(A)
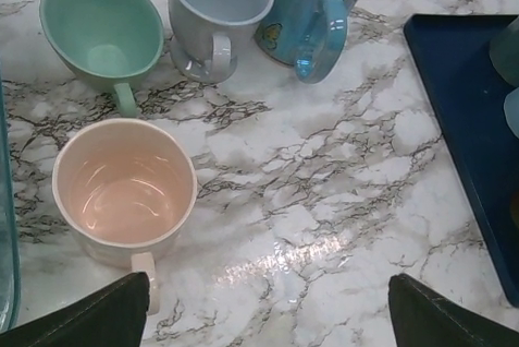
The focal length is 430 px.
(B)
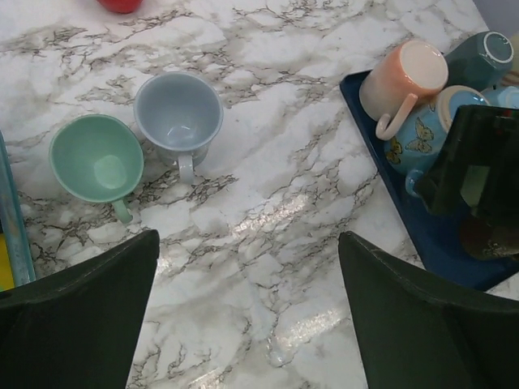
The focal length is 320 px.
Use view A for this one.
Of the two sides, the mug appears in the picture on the left.
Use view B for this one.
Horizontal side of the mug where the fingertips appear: right
